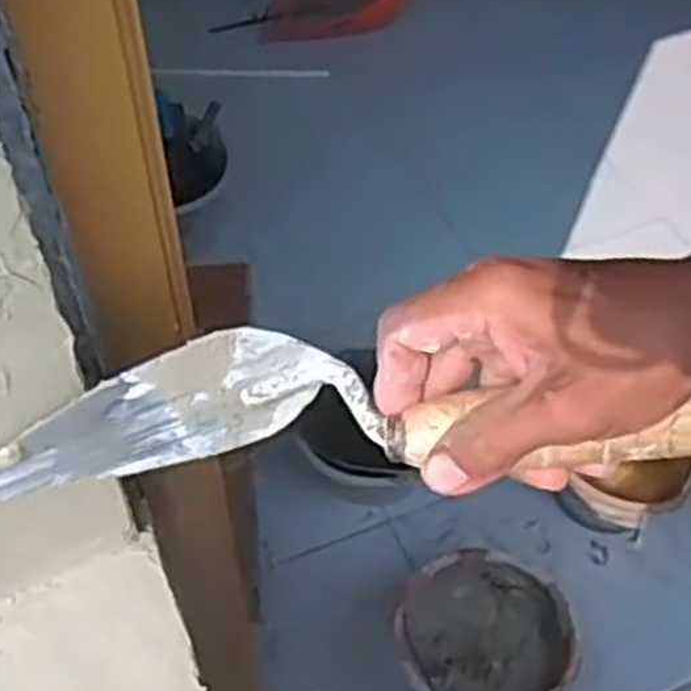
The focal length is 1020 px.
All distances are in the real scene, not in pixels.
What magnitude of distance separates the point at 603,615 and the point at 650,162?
1035 mm

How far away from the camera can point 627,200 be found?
2124mm

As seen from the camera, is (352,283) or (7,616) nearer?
(7,616)

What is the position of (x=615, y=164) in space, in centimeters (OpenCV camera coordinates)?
(57.1, -38.4, 218.8)

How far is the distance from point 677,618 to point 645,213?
87.7 centimetres

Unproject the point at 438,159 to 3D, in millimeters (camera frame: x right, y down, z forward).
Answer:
(219, -442, 2422)

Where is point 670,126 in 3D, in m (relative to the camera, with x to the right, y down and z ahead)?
(0.707, -0.477, 2.250)

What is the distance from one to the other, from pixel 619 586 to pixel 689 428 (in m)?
1.277

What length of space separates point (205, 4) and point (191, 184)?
82.0 cm

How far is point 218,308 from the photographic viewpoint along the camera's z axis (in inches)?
77.79

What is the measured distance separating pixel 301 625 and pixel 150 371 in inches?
47.54

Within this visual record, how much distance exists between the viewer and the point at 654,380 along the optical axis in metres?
0.362

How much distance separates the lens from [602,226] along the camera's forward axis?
2097 millimetres

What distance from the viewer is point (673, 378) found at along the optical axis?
1.195 feet

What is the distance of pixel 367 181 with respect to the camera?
7.611 feet

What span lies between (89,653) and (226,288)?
5.170 feet

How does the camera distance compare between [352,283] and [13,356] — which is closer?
[13,356]

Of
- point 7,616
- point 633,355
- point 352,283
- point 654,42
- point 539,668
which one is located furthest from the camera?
point 654,42

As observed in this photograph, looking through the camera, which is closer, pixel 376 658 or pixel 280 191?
pixel 376 658

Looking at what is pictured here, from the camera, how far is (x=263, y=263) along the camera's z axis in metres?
2.089

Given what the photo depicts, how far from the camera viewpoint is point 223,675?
58.06 inches

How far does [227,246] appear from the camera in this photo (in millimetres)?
2061

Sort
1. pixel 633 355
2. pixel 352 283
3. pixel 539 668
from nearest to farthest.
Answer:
pixel 633 355
pixel 539 668
pixel 352 283
